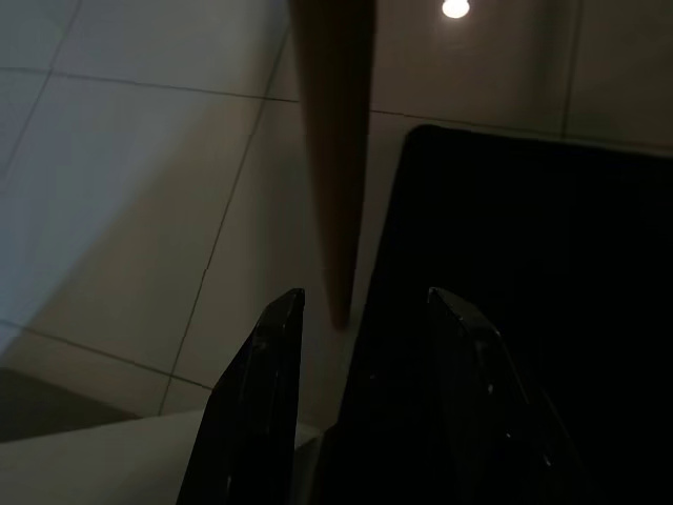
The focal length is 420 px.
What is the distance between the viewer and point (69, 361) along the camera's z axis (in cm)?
83.8

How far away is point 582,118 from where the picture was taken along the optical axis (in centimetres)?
79.7

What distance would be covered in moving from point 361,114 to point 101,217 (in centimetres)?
80.9

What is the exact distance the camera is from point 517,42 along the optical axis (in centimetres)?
85.3

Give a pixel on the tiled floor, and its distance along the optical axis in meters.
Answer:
(126, 189), 0.910 meters

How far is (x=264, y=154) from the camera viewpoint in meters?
0.88

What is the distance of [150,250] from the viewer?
86.6cm

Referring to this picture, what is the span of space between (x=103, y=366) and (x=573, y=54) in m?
1.11

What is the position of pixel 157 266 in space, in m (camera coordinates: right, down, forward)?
(-0.358, 0.031, 0.855)

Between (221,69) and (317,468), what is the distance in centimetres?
84.6

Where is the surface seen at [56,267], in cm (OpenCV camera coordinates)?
(-58.7, 3.5, 88.9)

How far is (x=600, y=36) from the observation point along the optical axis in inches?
32.75

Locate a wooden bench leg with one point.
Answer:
(333, 158)

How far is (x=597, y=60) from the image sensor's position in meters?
0.82

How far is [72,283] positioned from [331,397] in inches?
23.34

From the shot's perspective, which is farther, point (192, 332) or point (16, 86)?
point (16, 86)

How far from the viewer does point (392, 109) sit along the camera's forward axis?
854 mm
